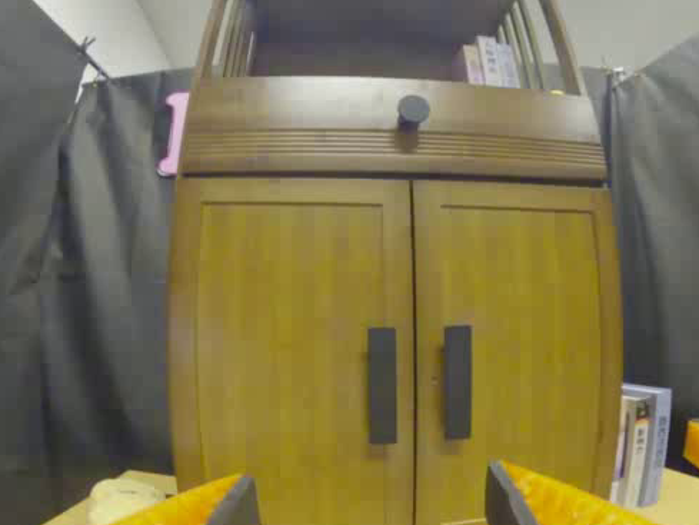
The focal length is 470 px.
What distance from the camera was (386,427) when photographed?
48.5 centimetres

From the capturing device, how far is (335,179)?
0.536m

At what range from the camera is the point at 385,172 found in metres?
0.544

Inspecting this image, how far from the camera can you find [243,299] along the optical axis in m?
0.513

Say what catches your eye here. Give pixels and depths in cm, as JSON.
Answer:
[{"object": "shoe cabinet", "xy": [395, 354], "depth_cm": 49.6}]

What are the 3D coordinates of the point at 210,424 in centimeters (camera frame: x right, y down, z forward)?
(-16.3, 21.6, 49.0)

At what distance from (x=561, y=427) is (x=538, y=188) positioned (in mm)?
353

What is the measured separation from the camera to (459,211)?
53.7cm

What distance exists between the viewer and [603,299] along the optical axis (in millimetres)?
531

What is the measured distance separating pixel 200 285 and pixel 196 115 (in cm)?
25.2

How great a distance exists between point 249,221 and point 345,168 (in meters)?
0.135

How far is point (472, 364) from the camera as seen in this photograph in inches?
20.26

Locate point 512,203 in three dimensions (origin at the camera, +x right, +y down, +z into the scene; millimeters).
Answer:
(204, -82, 541)

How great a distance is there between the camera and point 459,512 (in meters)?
0.489

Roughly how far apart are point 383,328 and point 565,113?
425 millimetres
